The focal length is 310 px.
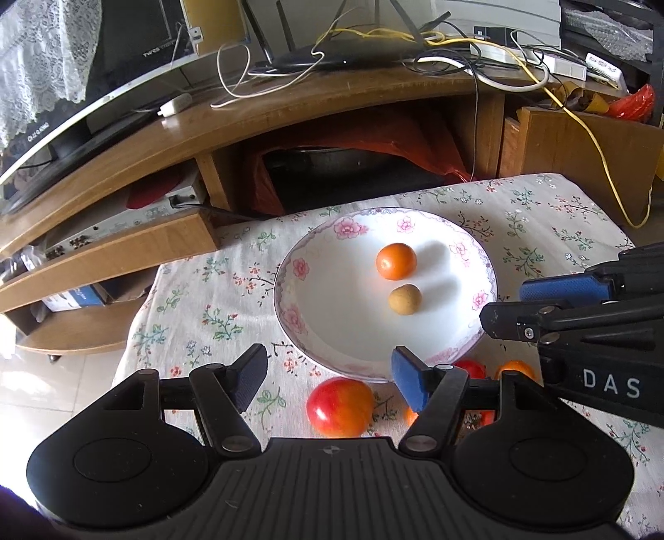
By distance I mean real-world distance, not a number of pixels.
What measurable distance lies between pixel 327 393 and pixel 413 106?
1.760 feet

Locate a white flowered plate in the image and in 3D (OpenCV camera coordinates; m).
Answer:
(290, 258), at (-0.037, -0.020, 0.278)

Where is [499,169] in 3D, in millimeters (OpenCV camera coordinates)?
(289, -191, 455)

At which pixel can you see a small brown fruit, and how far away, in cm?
[406,299], 23.9 cm

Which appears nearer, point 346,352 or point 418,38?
point 346,352

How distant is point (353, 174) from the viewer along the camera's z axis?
445mm

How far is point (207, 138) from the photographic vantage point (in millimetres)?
278

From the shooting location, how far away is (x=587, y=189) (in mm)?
360

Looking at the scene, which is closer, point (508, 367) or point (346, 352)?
point (508, 367)

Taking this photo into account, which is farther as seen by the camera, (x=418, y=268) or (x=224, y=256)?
(x=224, y=256)

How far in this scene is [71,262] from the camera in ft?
1.09

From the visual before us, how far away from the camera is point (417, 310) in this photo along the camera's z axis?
249 mm

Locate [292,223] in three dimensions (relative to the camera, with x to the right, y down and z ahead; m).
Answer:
(-0.047, -0.068, 0.366)

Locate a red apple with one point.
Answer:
(340, 407)

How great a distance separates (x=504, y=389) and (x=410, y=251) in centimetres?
19.6

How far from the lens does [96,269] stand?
347 mm

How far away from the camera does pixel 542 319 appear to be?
3.83 inches

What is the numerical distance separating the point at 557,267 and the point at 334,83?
322mm

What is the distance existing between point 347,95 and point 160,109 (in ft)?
1.10

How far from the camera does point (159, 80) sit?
20.69 inches
